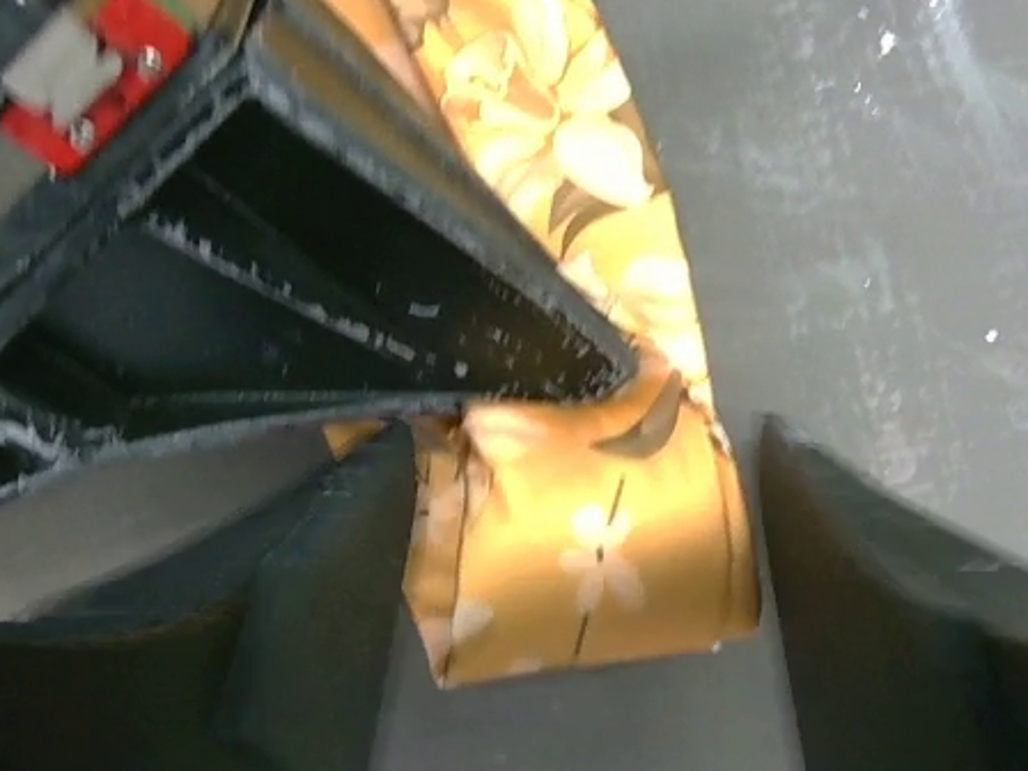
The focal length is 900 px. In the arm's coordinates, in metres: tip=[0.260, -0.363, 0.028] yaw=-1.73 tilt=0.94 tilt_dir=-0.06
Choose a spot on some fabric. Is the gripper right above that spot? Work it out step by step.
Fabric: at (579, 535)
Going straight down, the gripper lands at: (584, 440)
Gap right in the image ~ 0.003 m
Gap up in the image ~ -0.012 m
Image right, in the arm's axes = (cos(yaw), sin(yaw)) = (cos(-1.73), sin(-1.73)) = (-0.159, -0.987)
Image up, in the arm's axes = (-sin(yaw), cos(yaw)) = (0.987, -0.159)
Move = gap right * image right + gap up * image up = 0.003 * (-0.159, -0.987) + (-0.012) * (0.987, -0.159) = (-0.012, -0.001) m
New position = tip + move = (0.260, -0.363) + (-0.012, -0.001) = (0.248, -0.364) m
Distance to move = sqrt((-0.012)**2 + (-0.001)**2) = 0.012 m
Lined up (within 0.02 m)? 0.012 < 0.02, so yes
